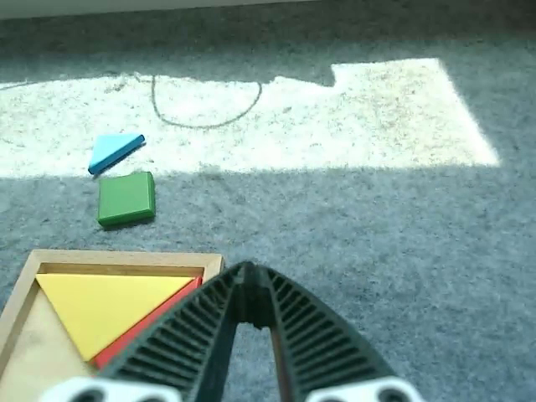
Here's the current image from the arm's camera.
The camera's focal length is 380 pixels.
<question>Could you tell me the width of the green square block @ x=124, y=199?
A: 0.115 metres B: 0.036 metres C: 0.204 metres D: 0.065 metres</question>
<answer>B</answer>
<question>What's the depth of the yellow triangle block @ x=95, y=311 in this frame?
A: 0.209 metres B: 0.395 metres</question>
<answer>A</answer>
